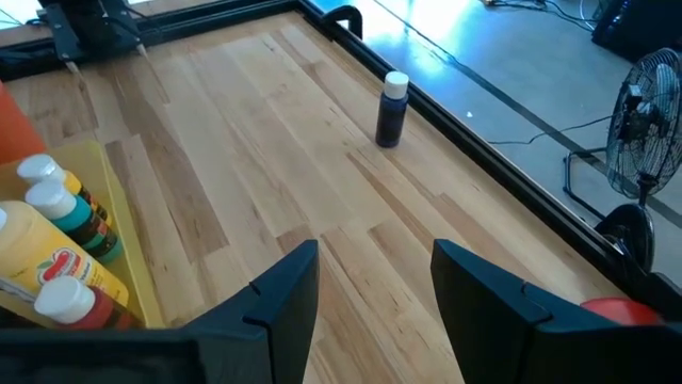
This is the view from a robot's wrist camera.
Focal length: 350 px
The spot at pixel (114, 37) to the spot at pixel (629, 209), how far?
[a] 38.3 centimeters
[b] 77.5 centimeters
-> [b] 77.5 centimeters
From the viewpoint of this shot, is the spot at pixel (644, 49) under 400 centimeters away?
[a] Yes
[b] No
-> [a] Yes
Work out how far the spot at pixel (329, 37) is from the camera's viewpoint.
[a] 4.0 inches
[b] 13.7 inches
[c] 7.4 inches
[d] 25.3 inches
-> [d] 25.3 inches
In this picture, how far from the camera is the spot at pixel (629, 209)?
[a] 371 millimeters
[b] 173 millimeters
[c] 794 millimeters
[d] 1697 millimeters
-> [a] 371 millimeters
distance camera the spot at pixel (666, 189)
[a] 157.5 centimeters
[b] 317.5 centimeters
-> [a] 157.5 centimeters
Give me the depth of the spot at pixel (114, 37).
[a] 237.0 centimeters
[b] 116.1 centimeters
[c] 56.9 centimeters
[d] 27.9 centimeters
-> [c] 56.9 centimeters
